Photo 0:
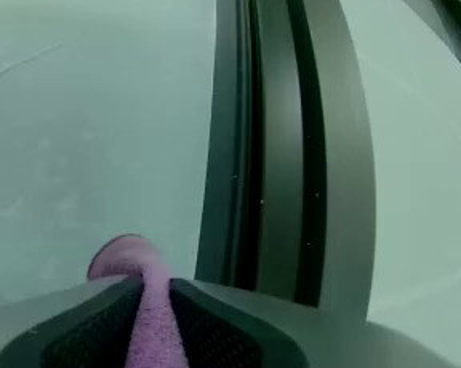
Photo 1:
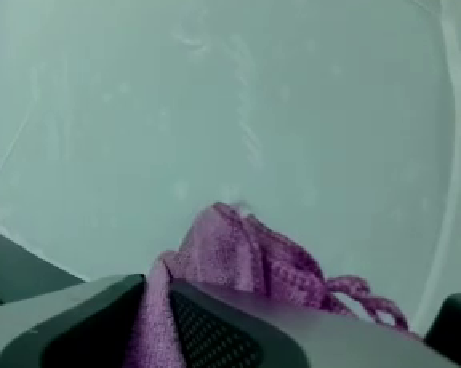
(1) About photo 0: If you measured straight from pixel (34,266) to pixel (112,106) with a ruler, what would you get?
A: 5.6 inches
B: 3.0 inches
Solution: A
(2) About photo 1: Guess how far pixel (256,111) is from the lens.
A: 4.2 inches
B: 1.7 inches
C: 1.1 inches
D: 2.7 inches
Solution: A
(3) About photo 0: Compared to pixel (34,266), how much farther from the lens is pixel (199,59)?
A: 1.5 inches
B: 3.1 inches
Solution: B
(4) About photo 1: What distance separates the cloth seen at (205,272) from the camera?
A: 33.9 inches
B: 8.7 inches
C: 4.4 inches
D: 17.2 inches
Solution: C
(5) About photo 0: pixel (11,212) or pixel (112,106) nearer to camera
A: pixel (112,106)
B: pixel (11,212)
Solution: B
